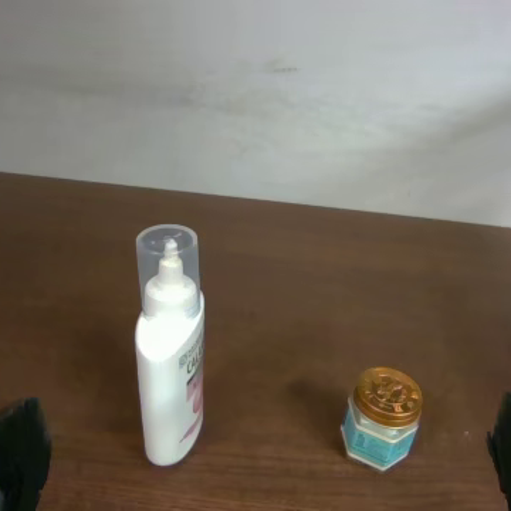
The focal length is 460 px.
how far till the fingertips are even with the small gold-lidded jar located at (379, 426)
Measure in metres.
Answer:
Roughly 0.123 metres.
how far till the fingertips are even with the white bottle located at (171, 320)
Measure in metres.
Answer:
Roughly 0.118 metres.
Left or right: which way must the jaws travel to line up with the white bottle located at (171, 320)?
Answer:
That's left.
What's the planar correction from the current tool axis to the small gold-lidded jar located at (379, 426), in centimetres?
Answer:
Move 6.0 centimetres right and 13.1 centimetres down.
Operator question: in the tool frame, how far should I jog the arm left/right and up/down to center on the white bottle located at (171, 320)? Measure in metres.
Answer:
You'd move 0.051 metres left and 0.055 metres down.
